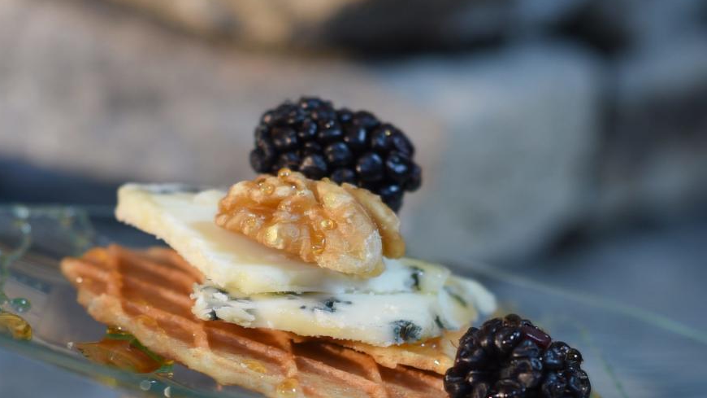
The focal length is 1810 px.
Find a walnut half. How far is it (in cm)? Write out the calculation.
Location: (314, 220)
Endpoints: (223, 199), (402, 243)
Span in pixels = sqrt((402 - 223)**2 + (243 - 199)**2) = 184 px
Physical span ~ 3.0 cm
Distance from the camera = focal length * physical span / span in pixels = 1810 * 3.0 / 184 = 29.5 cm
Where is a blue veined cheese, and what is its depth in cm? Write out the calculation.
Location: (248, 255)
Endpoints: (116, 212), (435, 291)
Span in pixels = sqrt((435 - 116)**2 + (291 - 212)**2) = 329 px
Physical span ~ 5.4 cm
Distance from the camera = focal length * physical span / span in pixels = 1810 * 5.4 / 329 = 29.7 cm
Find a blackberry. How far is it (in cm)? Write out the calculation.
Location: (337, 147)
Endpoints: (258, 127), (421, 172)
Span in pixels = sqrt((421 - 258)**2 + (172 - 127)**2) = 169 px
Physical span ~ 3.0 cm
Distance from the camera = focal length * physical span / span in pixels = 1810 * 3.0 / 169 = 32.1 cm
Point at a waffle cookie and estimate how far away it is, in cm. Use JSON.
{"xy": [258, 353], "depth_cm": 28.1}
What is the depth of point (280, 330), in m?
0.29
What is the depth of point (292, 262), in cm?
29.4
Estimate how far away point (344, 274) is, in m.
0.29
